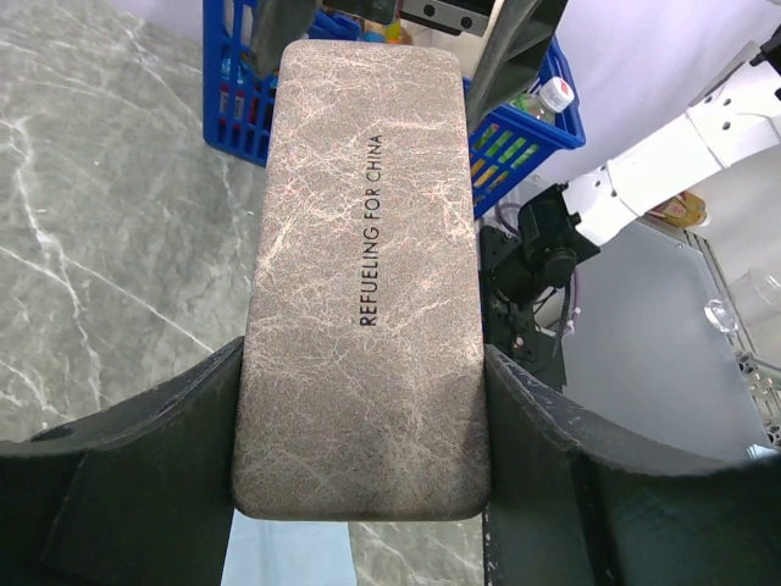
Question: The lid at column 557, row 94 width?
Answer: About 2.9 centimetres

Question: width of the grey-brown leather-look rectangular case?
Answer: About 6.2 centimetres

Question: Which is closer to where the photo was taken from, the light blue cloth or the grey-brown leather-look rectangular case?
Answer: The grey-brown leather-look rectangular case

